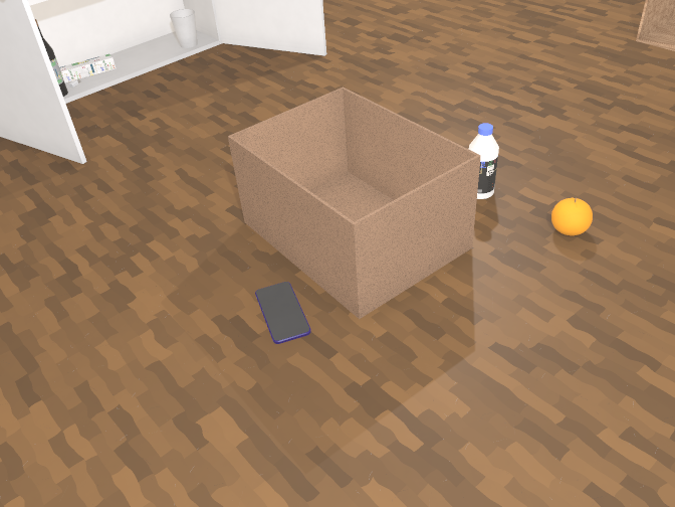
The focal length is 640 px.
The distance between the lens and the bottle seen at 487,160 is 1.38 m.
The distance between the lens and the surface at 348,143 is 1.50 m.
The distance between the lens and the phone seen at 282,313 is 1.20 m.
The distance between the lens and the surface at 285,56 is 2.11 m.
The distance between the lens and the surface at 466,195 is 1.21 m.
